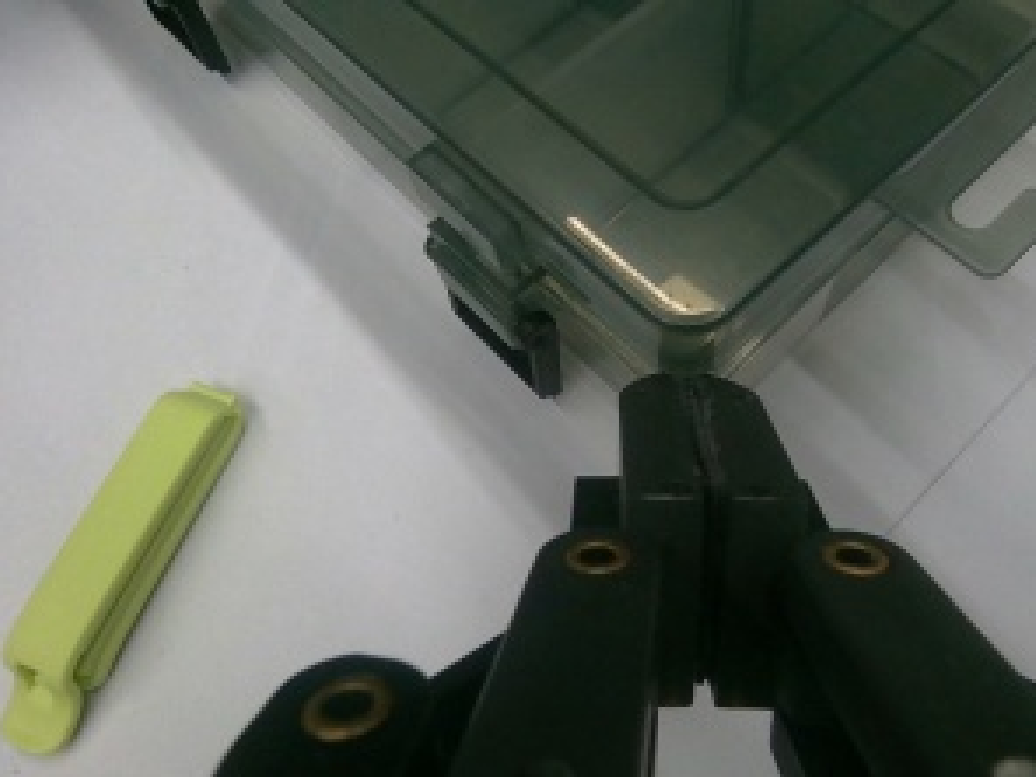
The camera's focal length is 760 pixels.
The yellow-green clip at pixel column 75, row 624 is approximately 0.015 m in width.
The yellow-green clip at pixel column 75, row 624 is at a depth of 0.124 m.
